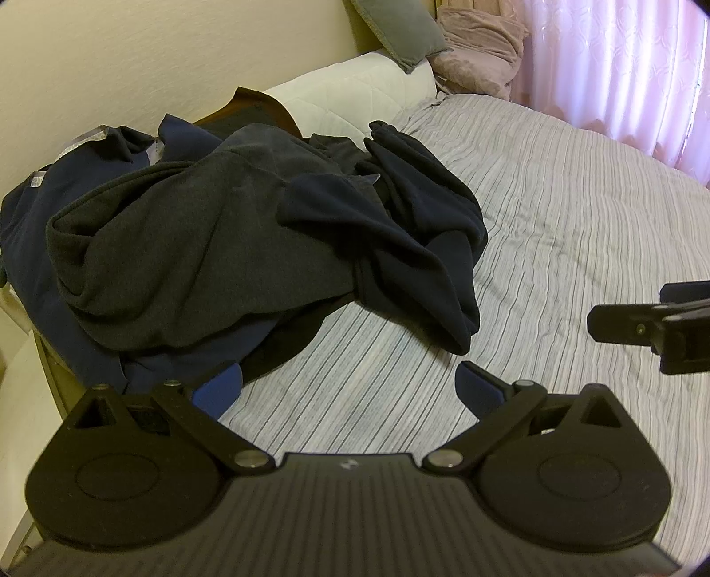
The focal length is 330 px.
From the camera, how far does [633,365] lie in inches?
14.07

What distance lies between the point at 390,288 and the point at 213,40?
736 mm

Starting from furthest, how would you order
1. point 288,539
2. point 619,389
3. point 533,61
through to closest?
point 533,61 > point 619,389 > point 288,539

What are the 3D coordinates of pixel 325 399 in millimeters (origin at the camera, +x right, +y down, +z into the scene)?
(-35, 129, 388)

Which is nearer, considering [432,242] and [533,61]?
[432,242]

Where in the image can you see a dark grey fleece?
(177,257)

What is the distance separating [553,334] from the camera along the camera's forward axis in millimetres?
412

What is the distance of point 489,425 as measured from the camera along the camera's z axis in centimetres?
7.3

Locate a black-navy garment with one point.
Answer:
(422,231)

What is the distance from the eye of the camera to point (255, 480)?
5.6 centimetres

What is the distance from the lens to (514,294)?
1.511 feet

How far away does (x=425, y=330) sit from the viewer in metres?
0.428

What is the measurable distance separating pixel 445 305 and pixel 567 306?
231 mm

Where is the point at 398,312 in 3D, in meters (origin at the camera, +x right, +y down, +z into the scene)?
(0.059, 0.025, 0.436)

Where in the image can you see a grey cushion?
(399, 31)

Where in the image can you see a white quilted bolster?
(355, 89)

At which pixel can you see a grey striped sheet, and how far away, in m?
[577, 221], 0.544 m

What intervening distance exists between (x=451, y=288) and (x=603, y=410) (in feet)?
1.059

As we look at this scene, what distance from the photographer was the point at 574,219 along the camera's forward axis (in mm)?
549

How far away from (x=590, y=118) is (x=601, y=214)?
0.964 m

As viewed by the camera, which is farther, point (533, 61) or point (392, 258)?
point (533, 61)

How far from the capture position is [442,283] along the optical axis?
0.386m
